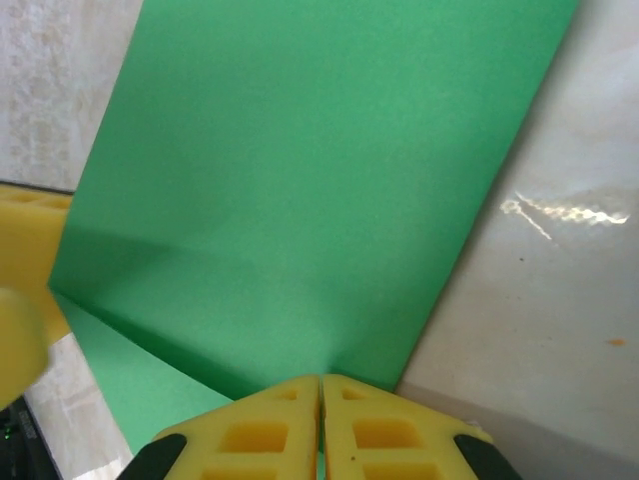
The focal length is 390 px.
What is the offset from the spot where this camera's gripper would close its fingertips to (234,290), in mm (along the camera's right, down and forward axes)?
(-22, -24, 6)

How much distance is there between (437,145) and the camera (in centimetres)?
7.6

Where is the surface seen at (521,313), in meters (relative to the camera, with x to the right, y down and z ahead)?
(0.035, 0.012, 0.068)

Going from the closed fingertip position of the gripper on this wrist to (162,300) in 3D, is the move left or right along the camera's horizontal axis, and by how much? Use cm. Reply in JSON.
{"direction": "left", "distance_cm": 4.3}

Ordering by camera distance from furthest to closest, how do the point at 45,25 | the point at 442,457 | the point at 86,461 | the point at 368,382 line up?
1. the point at 45,25
2. the point at 86,461
3. the point at 368,382
4. the point at 442,457

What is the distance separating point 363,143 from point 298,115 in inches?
0.72

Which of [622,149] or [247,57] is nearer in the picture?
[622,149]

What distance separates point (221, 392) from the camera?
102 millimetres

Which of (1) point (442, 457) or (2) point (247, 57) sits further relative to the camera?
(2) point (247, 57)

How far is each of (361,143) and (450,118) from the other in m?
0.02

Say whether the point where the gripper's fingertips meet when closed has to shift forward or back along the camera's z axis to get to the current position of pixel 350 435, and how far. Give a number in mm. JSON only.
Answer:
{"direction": "back", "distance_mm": 30}

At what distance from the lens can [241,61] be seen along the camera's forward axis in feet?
0.32

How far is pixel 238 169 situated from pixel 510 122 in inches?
2.43

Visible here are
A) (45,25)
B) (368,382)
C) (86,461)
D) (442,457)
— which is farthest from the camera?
(45,25)

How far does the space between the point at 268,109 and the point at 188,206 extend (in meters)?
0.03

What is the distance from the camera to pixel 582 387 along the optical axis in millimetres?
62

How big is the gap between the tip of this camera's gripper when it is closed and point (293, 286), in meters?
0.03

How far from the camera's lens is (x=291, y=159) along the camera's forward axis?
9.2 centimetres

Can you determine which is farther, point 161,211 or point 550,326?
point 161,211

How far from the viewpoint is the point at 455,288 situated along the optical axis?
0.08m

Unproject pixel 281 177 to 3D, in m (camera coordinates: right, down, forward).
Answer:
(-0.009, -0.016, 0.093)

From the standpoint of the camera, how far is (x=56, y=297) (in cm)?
10.5

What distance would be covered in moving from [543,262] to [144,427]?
0.367 feet

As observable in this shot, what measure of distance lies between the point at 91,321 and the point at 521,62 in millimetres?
117

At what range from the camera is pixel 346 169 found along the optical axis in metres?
0.09

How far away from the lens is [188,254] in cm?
10.3

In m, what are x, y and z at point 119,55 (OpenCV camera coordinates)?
(-0.093, -0.088, 0.180)
